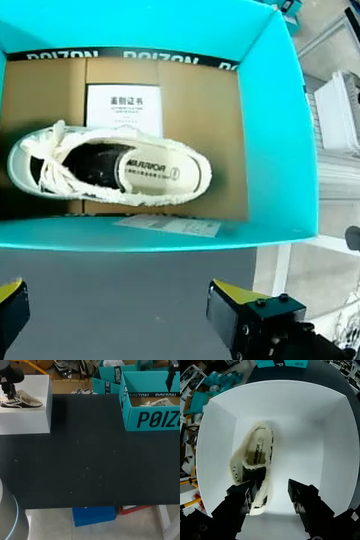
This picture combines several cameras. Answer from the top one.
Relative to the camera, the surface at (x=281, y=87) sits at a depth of 28.9 cm.
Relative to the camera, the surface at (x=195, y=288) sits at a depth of 35.4 cm.
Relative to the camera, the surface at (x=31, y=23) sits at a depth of 23.6 cm.
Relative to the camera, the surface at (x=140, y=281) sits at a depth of 33.4 cm.
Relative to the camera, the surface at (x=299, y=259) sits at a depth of 118.4 cm.
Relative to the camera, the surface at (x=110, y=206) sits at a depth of 33.1 cm.
